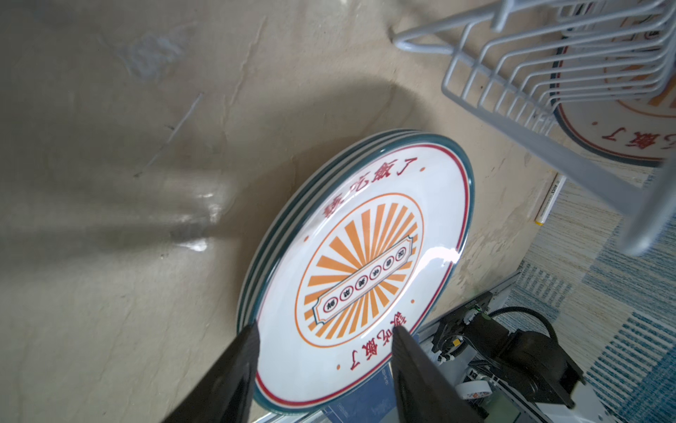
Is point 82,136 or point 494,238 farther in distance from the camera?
point 494,238

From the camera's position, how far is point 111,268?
0.10 meters

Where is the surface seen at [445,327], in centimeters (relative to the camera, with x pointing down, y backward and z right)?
(19.5, -40.0, 20.5)

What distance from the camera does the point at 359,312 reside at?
0.632ft

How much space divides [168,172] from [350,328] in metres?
0.17

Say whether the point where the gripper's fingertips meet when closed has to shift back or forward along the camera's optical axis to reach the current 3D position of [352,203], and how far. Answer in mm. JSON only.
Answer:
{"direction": "forward", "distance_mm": 44}

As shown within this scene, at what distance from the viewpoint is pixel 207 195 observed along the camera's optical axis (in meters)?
0.11

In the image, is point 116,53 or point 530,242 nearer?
point 116,53

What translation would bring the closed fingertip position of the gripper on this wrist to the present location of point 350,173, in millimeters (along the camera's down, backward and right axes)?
(-64, -15, 13)

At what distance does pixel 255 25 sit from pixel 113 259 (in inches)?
4.28

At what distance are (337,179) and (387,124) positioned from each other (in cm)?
7.2

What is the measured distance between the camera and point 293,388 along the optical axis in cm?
15.9

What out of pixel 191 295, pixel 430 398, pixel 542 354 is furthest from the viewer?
pixel 542 354

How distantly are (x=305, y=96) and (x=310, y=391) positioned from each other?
0.603ft

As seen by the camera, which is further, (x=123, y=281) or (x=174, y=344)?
(x=174, y=344)

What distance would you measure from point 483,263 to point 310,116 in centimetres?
42.1

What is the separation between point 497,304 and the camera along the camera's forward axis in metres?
0.60

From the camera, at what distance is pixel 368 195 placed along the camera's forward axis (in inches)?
5.62

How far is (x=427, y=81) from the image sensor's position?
16.2cm

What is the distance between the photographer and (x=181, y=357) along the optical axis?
0.14m

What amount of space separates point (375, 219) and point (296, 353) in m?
0.10

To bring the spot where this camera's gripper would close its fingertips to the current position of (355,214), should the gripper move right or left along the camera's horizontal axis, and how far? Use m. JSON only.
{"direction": "right", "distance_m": 0.020}

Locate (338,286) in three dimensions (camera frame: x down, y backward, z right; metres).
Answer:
(0.053, -0.164, 0.009)

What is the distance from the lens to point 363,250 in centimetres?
16.5

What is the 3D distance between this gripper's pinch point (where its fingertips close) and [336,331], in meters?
0.10

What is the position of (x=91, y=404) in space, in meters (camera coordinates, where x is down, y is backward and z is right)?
(0.094, -0.118, -0.116)

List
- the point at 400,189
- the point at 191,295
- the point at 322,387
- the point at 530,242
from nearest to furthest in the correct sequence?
1. the point at 191,295
2. the point at 400,189
3. the point at 322,387
4. the point at 530,242
